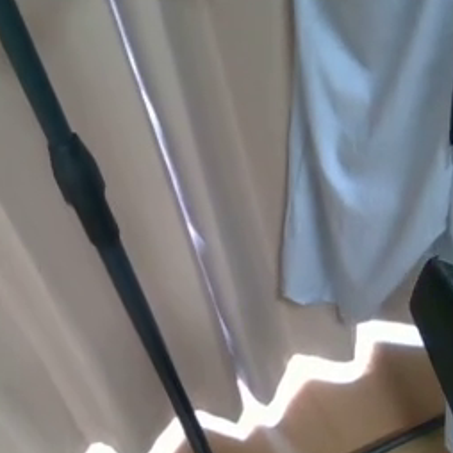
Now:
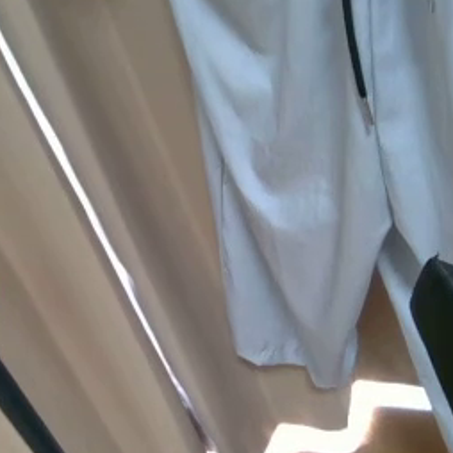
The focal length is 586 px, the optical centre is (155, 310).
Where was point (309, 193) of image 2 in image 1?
[382, 188]
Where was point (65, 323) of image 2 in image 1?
[145, 273]
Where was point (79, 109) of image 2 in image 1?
[189, 95]
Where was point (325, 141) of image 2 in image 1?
[408, 149]
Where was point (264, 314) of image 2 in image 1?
[311, 270]
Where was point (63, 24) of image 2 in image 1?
[188, 21]
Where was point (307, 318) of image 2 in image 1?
[354, 279]
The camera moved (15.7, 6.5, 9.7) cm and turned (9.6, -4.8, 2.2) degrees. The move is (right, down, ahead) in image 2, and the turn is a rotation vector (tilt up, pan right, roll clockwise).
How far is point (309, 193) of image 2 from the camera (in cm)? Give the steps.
Same point in image 1: (382, 188)
Lens distortion: small
Corrected for the turn = (382, 188) rotated by (-9.6, 4.8, -2.2) degrees = (432, 276)
Shift in x = 432 − 309 = 123 px
Pixels from centre = 432 − 155 = 277 px
Depth = (focal length × move right − pixels from centre × move ahead) / shift = (586 × 15.7 − 277 × 9.7) / 123 = (9200.2 − 2686.9) / 123 = 6513.3 / 123 = 53.0 cm
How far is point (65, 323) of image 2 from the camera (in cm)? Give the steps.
Same point in image 1: (145, 273)
Lens distortion: small
Corrected for the turn = (145, 273) rotated by (-9.6, 4.8, -2.2) degrees = (195, 371)
Shift in x = 195 − 65 = 130 px
Pixels from centre = 195 − 155 = 40 px
Depth = (focal length × move right − pixels from centre × move ahead) / shift = (586 × 15.7 − 40 × 9.7) / 130 = (9200.2 − 388) / 130 = 8812.2 / 130 = 67.8 cm
